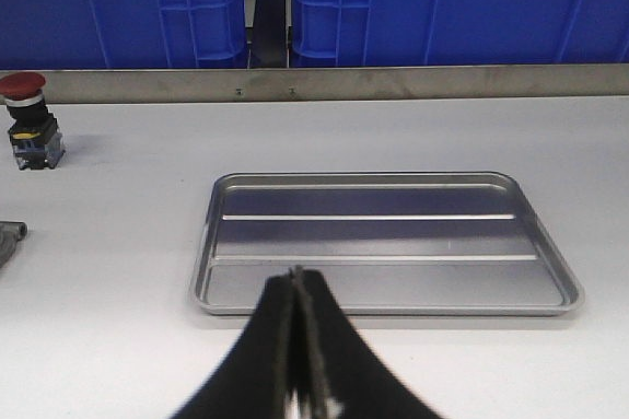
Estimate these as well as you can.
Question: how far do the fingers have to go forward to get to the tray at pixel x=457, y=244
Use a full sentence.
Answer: Projected onto the approach axis, the distance from the fingertips to the tray at pixel x=457, y=244 comes to 0.221 m.

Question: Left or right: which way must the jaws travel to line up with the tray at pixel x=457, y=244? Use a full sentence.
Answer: The side of the gripper that the tray at pixel x=457, y=244 is on is the right.

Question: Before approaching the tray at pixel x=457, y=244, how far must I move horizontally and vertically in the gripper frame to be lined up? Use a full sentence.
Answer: The sideways and vertical offset from the gripper's axis to the tray at pixel x=457, y=244 is 0.114 m right and 0.105 m down.

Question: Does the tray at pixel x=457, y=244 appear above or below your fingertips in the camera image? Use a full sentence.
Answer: In the camera image, the tray at pixel x=457, y=244 is above the fingertips.

